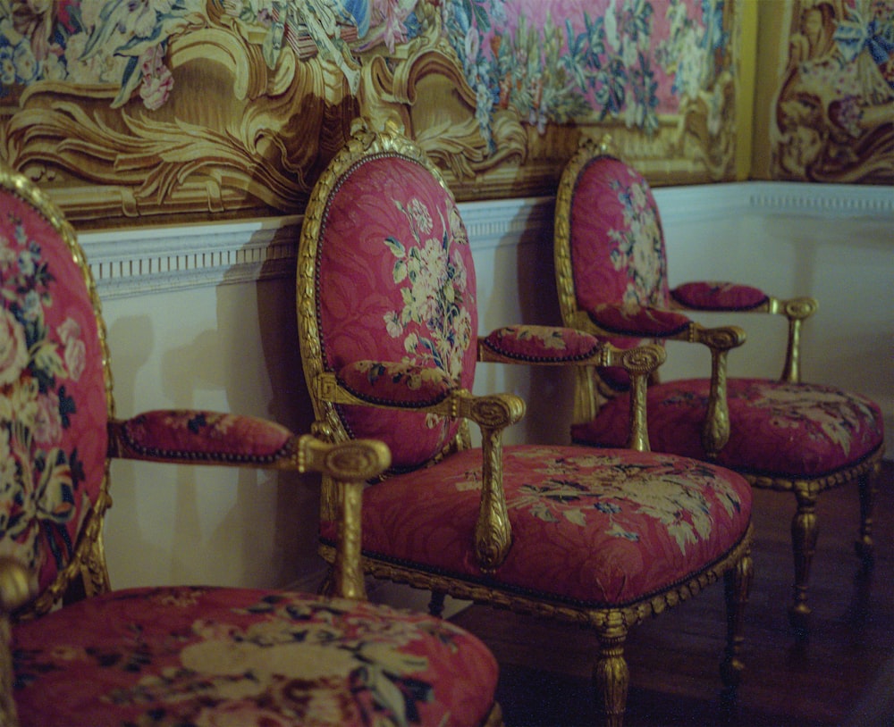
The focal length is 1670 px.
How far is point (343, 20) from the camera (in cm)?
307.6
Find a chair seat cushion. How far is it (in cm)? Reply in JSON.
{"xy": [565, 520], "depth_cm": 270.9}
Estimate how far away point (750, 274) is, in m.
5.009
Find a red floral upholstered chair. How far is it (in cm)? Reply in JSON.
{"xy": [712, 405], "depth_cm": 334.8}
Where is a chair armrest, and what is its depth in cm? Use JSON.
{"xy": [265, 455], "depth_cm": 239.6}
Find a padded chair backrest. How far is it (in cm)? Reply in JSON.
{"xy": [387, 287], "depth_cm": 292.7}
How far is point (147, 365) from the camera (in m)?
2.789
